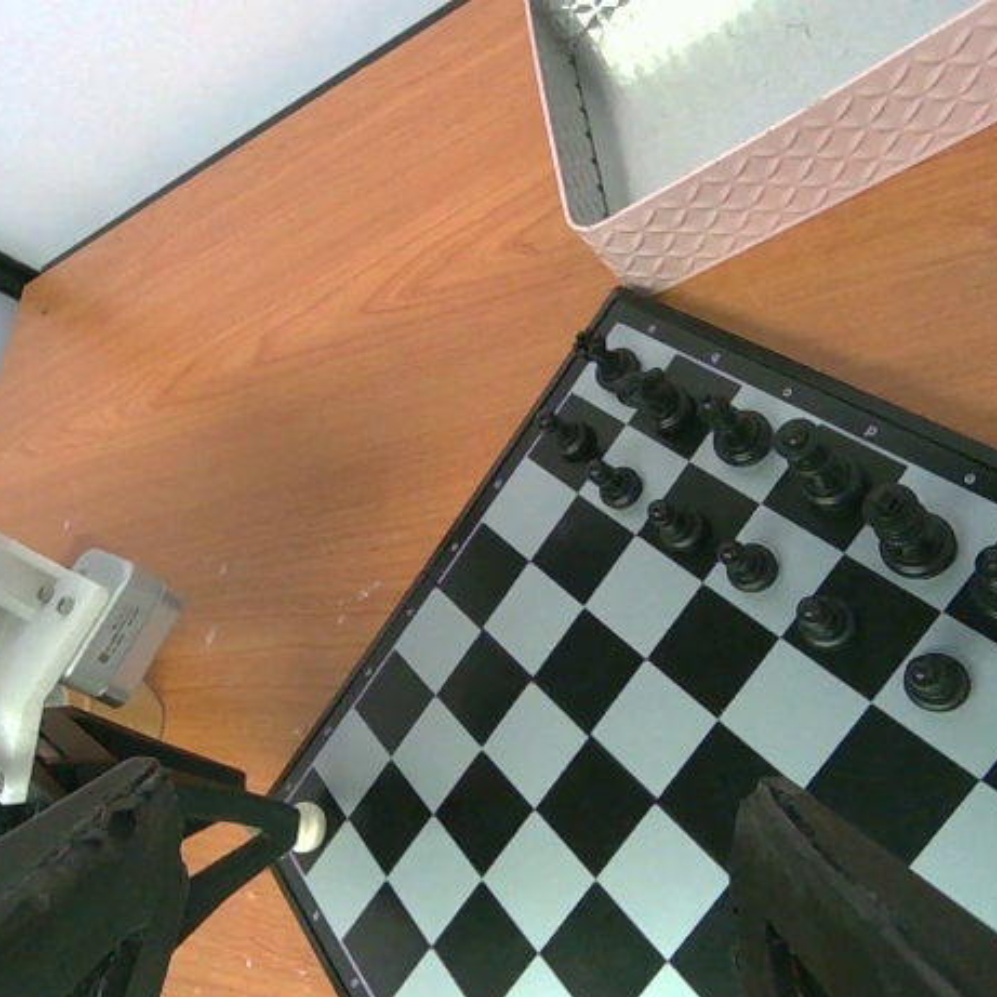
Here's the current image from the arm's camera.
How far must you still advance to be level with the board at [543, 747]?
154 millimeters
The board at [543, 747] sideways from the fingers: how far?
right: 28 millimeters
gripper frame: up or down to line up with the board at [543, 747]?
down
